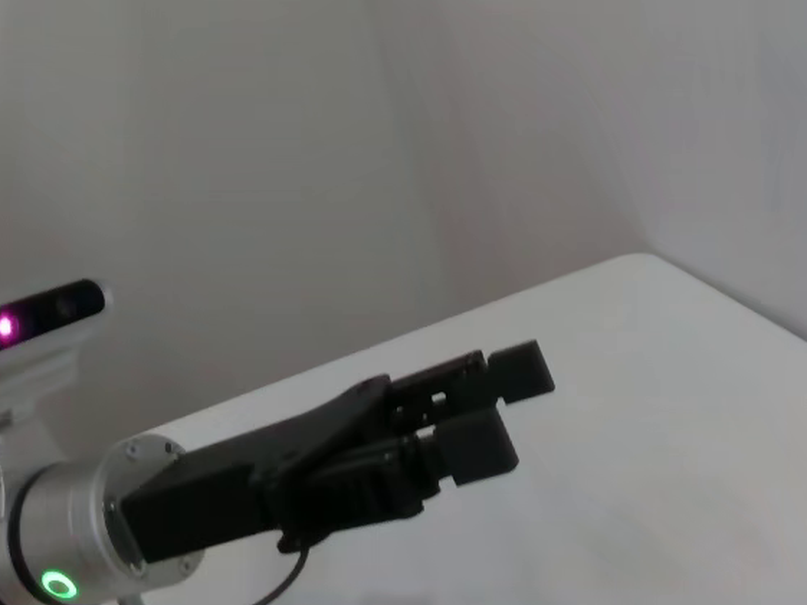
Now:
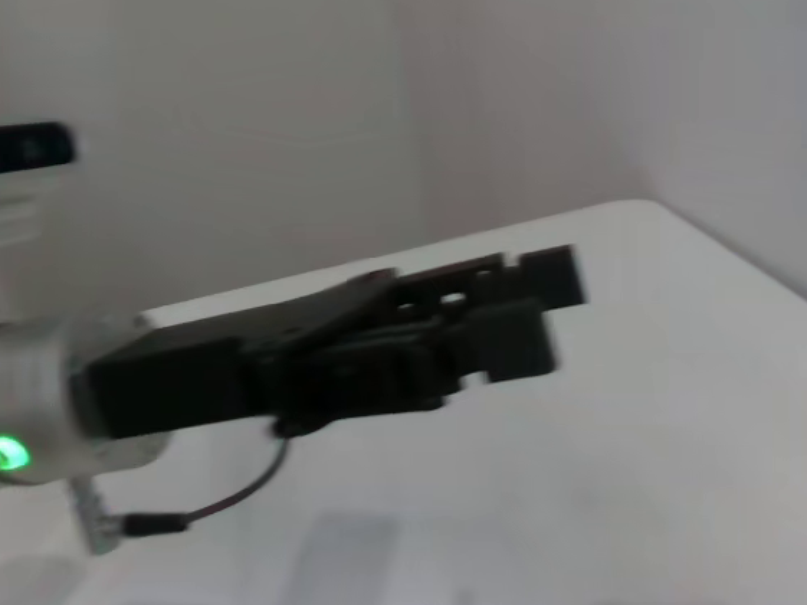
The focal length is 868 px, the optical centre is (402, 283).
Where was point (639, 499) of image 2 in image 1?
[652, 557]
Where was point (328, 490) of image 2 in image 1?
[362, 576]
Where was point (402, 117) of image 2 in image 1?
[407, 200]
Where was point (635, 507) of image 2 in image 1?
[648, 566]
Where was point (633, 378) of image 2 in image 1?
[641, 437]
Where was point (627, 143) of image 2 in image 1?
[619, 207]
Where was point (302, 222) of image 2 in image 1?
[325, 308]
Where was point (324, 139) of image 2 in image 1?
[336, 228]
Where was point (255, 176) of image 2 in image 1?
[275, 271]
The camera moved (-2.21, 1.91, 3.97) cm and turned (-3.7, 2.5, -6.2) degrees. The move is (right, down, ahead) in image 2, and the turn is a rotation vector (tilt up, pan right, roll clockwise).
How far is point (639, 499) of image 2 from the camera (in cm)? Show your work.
Same point in image 1: (652, 557)
Lens distortion: small
With the camera's turn undone = (652, 557) rotated by (3.7, -2.5, 6.2) degrees = (580, 516)
Disparity in x = 580 - 639 = -59 px
Pixels from centre = 580 - 402 = 178 px
Depth = (focal length * move right - pixels from centre * move ahead) / disparity = (868 * (-2.21) - 178 * 3.97) / (-59) = (-1918.28 - 706.66) / (-59) = -2624.94 / (-59) = 44.5 cm
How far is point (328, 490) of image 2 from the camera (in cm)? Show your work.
Same point in image 1: (362, 576)
Lens distortion: small
With the camera's turn undone = (362, 576) rotated by (3.7, -2.5, 6.2) degrees = (297, 508)
Disparity in x = 297 - 328 = -31 px
Pixels from centre = 297 - 402 = -105 px
Depth = (focal length * move right - pixels from centre * move ahead) / disparity = (868 * (-2.21) - (-105) * 3.97) / (-31) = (-1918.28 - (-416.85)) / (-31) = -1501.43 / (-31) = 48.4 cm
